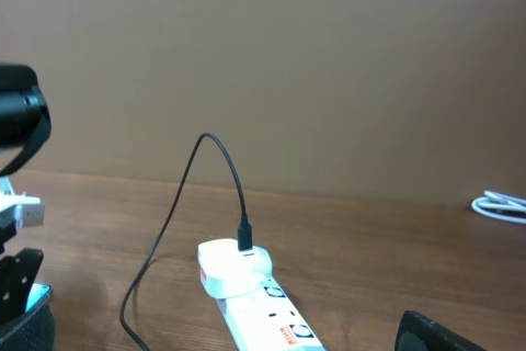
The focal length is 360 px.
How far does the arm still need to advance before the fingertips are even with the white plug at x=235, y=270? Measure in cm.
20.7 centimeters.
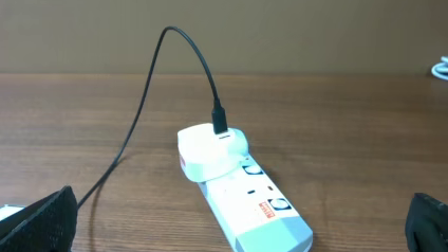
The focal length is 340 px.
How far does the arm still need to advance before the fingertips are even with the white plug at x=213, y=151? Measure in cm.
20.9 centimeters.
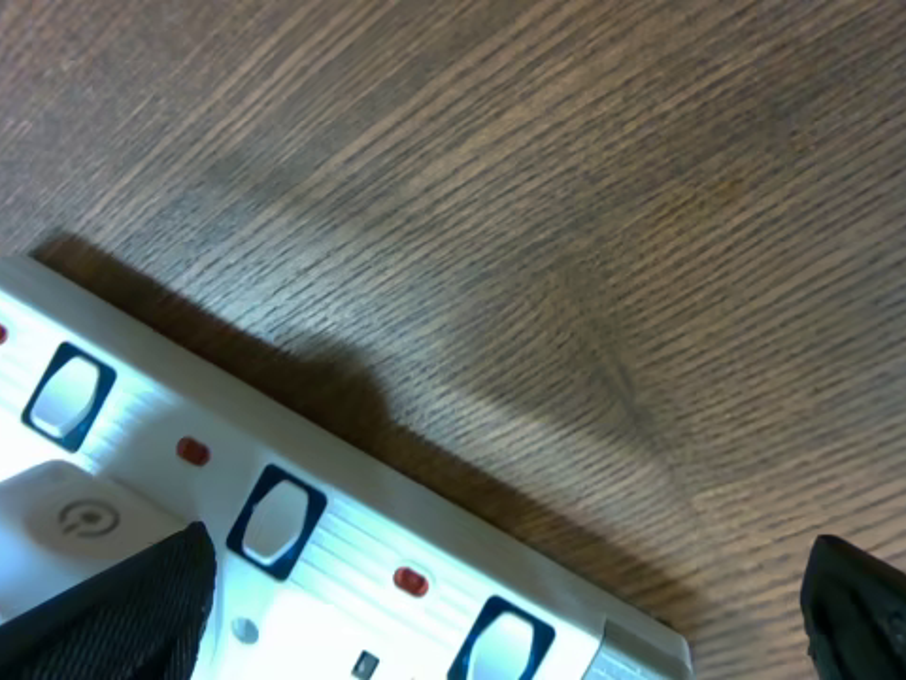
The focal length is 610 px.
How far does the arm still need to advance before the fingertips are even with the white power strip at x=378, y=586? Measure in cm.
2.1 centimeters.
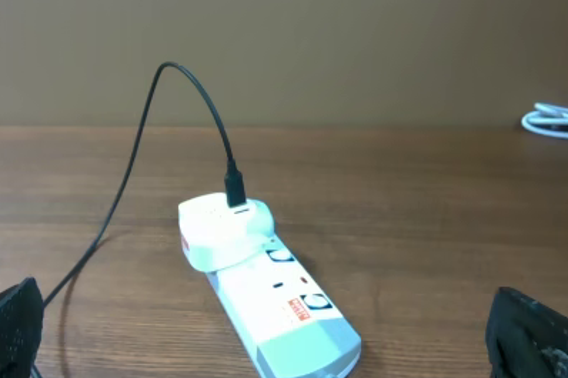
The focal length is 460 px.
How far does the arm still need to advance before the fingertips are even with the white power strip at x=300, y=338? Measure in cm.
13.8 centimeters.
